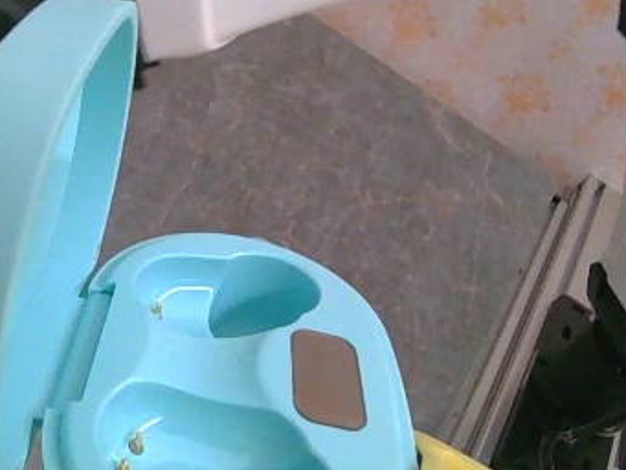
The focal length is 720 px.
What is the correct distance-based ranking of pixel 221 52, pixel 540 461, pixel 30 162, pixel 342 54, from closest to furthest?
pixel 30 162, pixel 540 461, pixel 221 52, pixel 342 54

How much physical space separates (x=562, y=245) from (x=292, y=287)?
0.627 m

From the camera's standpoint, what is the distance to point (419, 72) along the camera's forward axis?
817mm

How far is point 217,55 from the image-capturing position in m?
0.659

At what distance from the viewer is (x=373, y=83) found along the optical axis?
0.739 metres

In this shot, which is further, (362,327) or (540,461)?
(540,461)

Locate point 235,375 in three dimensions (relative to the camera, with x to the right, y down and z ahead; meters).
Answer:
(-0.009, 0.016, 0.081)

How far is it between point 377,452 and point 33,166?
0.045 metres

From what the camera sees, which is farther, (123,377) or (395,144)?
(395,144)

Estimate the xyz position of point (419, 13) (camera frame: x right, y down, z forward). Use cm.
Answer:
(11.2, -23.5, 78.4)

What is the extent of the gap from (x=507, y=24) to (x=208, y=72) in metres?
0.318

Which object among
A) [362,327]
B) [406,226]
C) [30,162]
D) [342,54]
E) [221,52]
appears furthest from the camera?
[342,54]

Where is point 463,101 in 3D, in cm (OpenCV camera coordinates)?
(16.2, -14.5, 81.3)

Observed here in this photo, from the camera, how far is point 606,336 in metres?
0.484

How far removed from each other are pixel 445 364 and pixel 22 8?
438 millimetres

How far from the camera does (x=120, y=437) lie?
7.3 centimetres

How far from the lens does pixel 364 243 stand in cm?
57.5

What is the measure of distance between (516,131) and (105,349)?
30.49 inches

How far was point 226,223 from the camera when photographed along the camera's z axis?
0.524 metres

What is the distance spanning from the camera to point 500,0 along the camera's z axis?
0.744 meters

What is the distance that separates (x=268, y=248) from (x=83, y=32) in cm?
4.5

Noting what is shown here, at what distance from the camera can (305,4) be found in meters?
0.176

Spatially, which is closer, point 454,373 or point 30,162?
point 30,162
